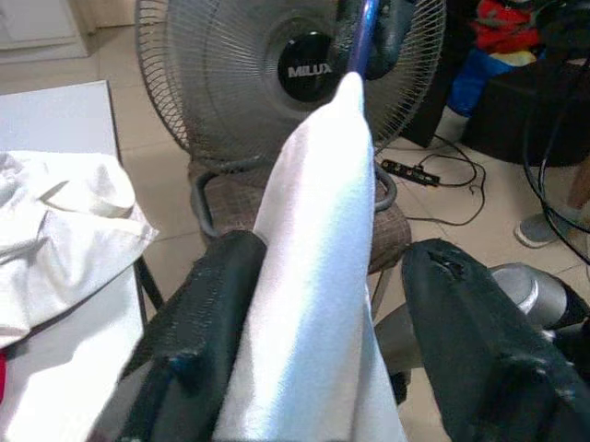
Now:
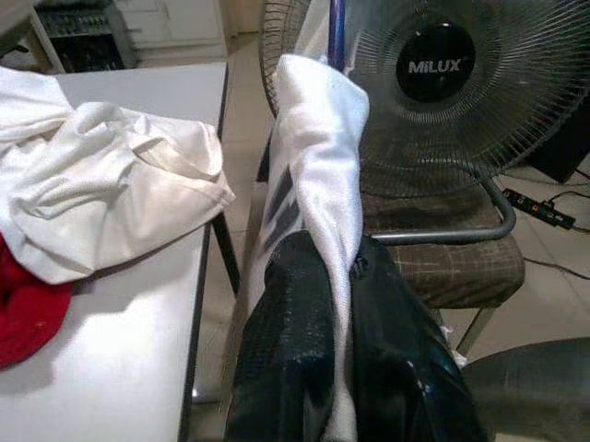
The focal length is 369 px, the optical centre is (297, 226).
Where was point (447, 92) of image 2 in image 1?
[325, 91]
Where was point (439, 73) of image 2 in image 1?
[315, 75]
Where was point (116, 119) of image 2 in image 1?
[9, 166]
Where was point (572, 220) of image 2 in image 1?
[438, 178]
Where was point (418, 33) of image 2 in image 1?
[293, 42]
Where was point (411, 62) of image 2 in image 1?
[290, 67]
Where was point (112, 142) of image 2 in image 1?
[15, 193]
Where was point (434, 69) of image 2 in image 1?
[311, 72]
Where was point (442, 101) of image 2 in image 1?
[322, 100]
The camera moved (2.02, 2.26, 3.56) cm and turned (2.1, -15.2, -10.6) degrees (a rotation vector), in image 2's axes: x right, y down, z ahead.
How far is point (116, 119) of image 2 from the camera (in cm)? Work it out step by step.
Match in image 1: (9, 166)
Lens distortion: small
With the camera's turn undone = (9, 166) rotated by (-2.1, 15.2, 10.6) degrees = (155, 151)
Shift in x = 155 - 116 = 39 px
Pixels from centre = 155 - 297 = -142 px
Depth = (focal length * move right - pixels from centre * move ahead) / shift = (369 * 2.02 - (-142) * 3.56) / 39 = (745.38 - (-505.52)) / 39 = 1250.9 / 39 = 32.1 cm
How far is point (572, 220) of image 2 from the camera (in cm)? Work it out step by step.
Match in image 1: (438, 178)
Lens distortion: small
With the camera's turn undone = (438, 178) rotated by (-2.1, 15.2, 10.6) degrees = (572, 226)
Shift in y = 226 - 220 = 6 px, too small to triangulate
Depth ≈ 125.8 cm
